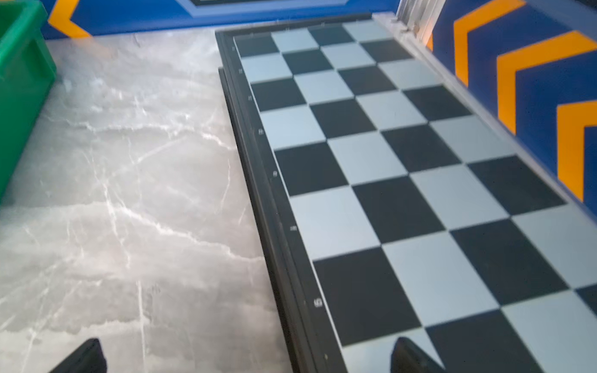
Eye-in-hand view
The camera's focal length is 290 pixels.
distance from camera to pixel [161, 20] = 37.3 centimeters
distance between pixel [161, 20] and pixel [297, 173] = 34.3 centimeters
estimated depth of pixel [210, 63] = 30.5 centimeters
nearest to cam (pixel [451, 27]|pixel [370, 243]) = Pixel [370, 243]
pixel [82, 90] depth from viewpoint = 25.7 centimeters
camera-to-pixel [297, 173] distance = 17.2 centimeters
